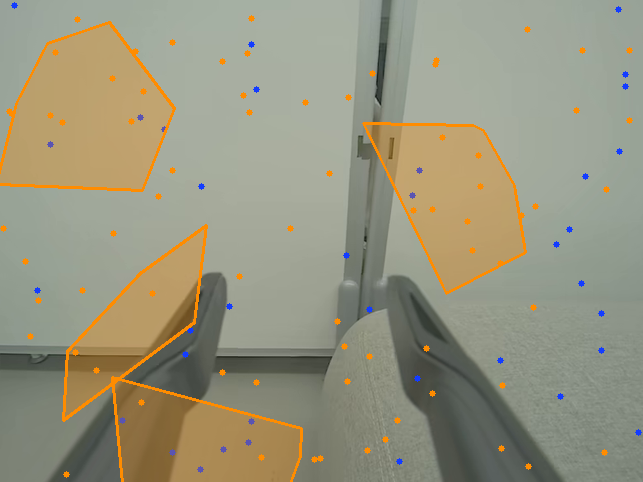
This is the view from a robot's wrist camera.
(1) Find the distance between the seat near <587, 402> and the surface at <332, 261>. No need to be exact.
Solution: 19 inches.
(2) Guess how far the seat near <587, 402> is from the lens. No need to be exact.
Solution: 12 inches.
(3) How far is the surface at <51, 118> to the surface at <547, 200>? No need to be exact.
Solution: 33 inches.
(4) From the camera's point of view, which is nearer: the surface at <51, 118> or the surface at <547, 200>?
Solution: The surface at <51, 118>.
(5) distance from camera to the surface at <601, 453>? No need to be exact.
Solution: 11 inches.
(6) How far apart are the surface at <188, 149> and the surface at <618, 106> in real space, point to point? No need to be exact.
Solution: 27 inches.
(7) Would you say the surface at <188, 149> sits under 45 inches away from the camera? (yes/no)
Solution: Yes.
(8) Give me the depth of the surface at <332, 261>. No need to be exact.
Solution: 29 inches.
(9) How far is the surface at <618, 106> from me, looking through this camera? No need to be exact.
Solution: 26 inches.
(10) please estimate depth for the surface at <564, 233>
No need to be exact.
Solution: 29 inches.
